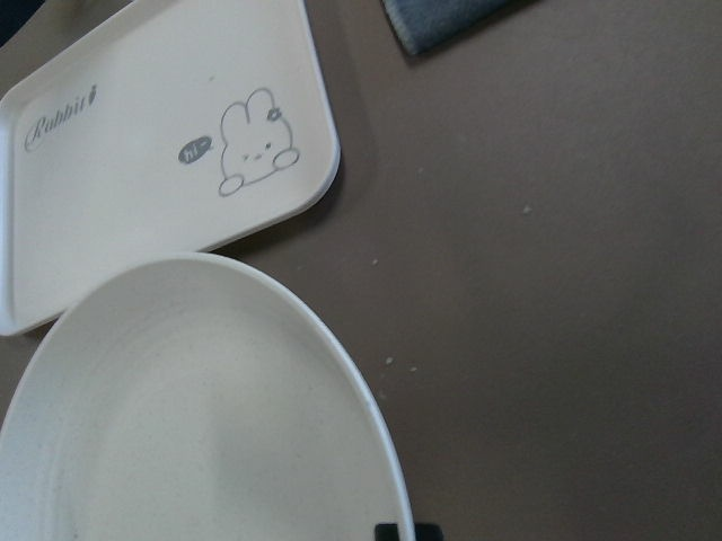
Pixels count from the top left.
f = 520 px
Question: How far is the spot at <483, 381> from me, looking through this camera (cm)? Roughly is fine. Answer in a sentence.
Answer: The spot at <483, 381> sits 24 centimetres from the camera.

Question: What's the distance to the spot at <64, 45> from the camera position (cm)? Roughly is fine. Answer in a sentence.
Answer: The photo places the spot at <64, 45> at a depth of 45 centimetres.

Question: Find the real distance, not the image one, between the spot at <64, 45> and the spot at <417, 69>. I need it in cm. Roughly is fine. Answer in a sentence.
Answer: In the real scene, the spot at <64, 45> and the spot at <417, 69> are separated by 34 centimetres, point to point.

Question: Can you tell how far the spot at <417, 69> is from the camera (cm)? Roughly is fine. Answer in a sentence.
Answer: The estimated depth of the spot at <417, 69> from the camera is 29 centimetres.

Question: What's the depth of the spot at <255, 399> in this frame (cm)? Roughly is fine. Answer in a sentence.
Answer: The spot at <255, 399> appears at a camera distance of 19 centimetres.

Question: Tell me the distance from the viewpoint to the spot at <211, 129>. I need it in cm. Roughly is fine. Answer in a sentence.
Answer: The distance from the camera to the spot at <211, 129> comes out to 34 centimetres.

Question: the depth at the spot at <90, 19> (cm)? Roughly is fine. Answer in a sentence.
Answer: In this image, the depth of the spot at <90, 19> is roughly 44 centimetres.

Question: Taking depth into account, what's the distance between the spot at <90, 19> and the spot at <255, 399> (cm)? Roughly is fine. Answer in a sentence.
Answer: Going straight from the spot at <90, 19> to the spot at <255, 399> covers 41 centimetres.

